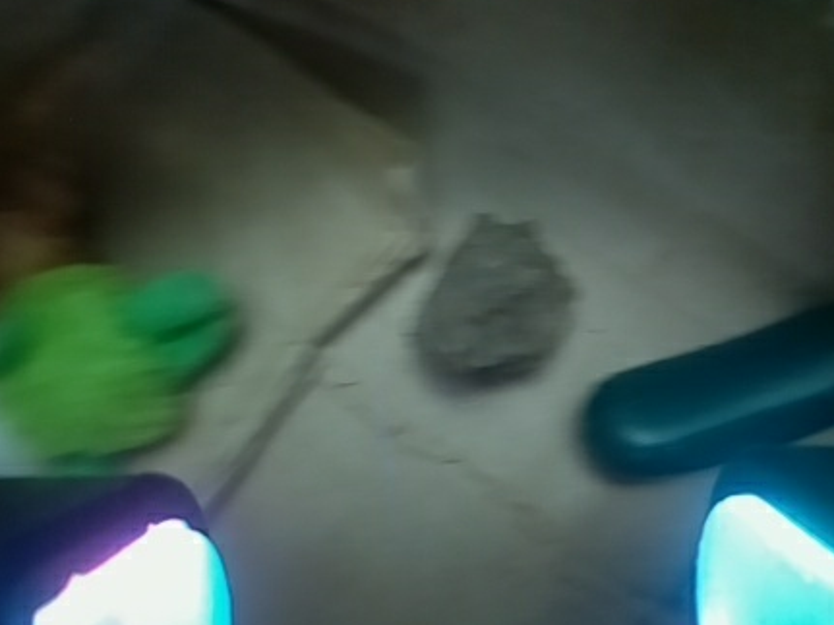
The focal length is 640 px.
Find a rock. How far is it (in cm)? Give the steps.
Location: (498, 314)
Edges: (444, 274), (561, 338)
Size in the image = √((561 - 444)² + (338 - 274)²) = 133 px
Actual size ≈ 2.8 cm
Depth = focal length · actual size / size in the image = 640 · 2.8 / 133 = 13.5 cm
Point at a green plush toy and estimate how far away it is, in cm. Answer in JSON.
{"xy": [76, 376], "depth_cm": 12.4}
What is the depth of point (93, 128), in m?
0.160
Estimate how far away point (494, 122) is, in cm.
15.3
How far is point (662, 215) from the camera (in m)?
0.148
